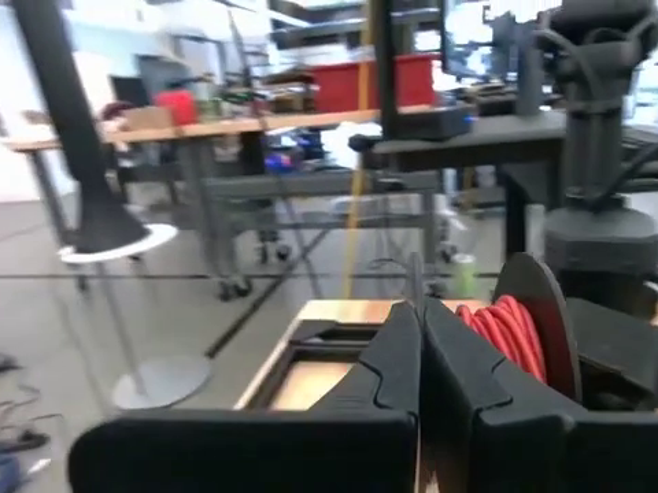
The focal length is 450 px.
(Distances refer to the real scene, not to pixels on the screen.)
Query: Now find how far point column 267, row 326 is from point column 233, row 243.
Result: They're about 60 centimetres apart.
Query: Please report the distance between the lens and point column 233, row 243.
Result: Roughly 262 centimetres from the viewpoint.
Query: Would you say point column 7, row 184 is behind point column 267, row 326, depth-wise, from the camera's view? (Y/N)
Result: Y
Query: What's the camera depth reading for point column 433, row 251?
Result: It's about 225 centimetres away.
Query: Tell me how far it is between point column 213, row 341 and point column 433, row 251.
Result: 118 centimetres
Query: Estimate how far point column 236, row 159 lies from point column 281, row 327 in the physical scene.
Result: That's roughly 108 centimetres.
